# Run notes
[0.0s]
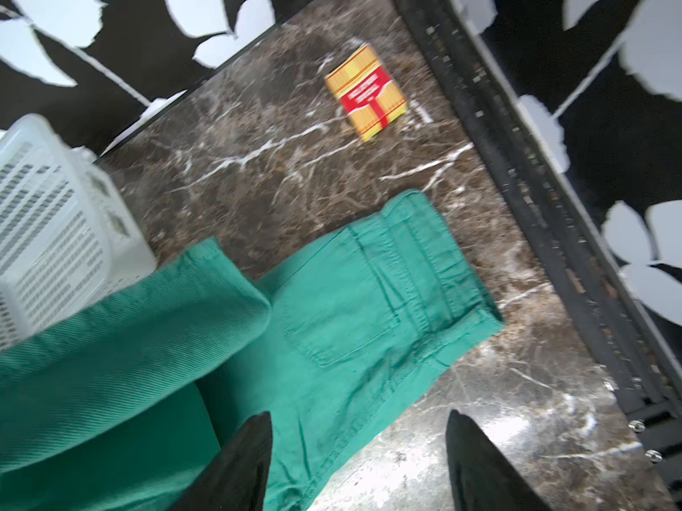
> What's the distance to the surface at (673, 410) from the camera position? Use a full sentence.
Measured from the camera, the surface at (673, 410) is 27.7 cm away.
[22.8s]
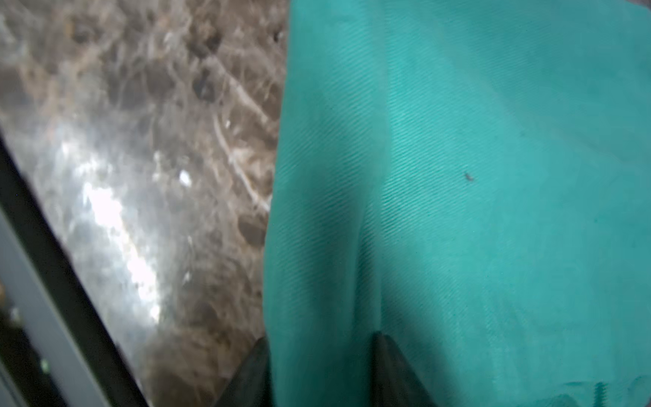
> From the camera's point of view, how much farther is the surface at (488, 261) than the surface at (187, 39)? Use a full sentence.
The camera's distance to the surface at (488, 261) is greater than its distance to the surface at (187, 39) by 2.2 cm.
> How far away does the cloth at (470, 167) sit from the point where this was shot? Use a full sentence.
In this image, the depth of the cloth at (470, 167) is roughly 11.2 cm.
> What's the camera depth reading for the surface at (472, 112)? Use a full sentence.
The z-distance from the camera to the surface at (472, 112) is 11.3 cm.
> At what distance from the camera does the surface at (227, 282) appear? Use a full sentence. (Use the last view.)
Measured from the camera, the surface at (227, 282) is 9.4 cm away.
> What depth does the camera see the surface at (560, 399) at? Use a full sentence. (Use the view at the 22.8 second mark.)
The range from the camera to the surface at (560, 399) is 12.5 cm.
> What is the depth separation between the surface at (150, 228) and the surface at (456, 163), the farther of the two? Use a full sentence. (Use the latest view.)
The front-to-back separation from the surface at (150, 228) back to the surface at (456, 163) is 2.4 cm.
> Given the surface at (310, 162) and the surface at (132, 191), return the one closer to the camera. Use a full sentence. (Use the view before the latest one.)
Of the surface at (310, 162) and the surface at (132, 191), the camera is closer to the surface at (310, 162).
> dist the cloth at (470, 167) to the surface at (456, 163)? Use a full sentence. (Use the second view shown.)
A straight line from the cloth at (470, 167) to the surface at (456, 163) would be 0.8 cm long.
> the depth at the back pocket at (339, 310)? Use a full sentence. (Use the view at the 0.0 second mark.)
Relative to the camera, the back pocket at (339, 310) sits at a depth of 35.9 cm.
